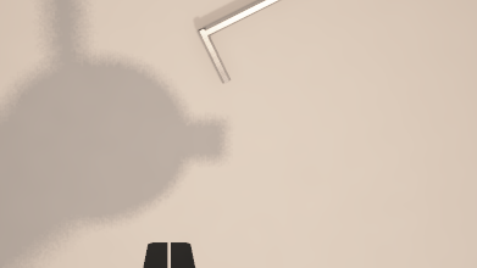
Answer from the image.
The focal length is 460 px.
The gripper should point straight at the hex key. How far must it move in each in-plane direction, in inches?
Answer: right: 1.8; up: 2.4
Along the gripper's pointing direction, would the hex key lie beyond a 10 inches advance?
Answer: no
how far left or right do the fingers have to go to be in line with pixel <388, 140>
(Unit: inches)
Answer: right: 4.8
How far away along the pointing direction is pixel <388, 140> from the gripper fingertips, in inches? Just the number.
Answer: 4.6
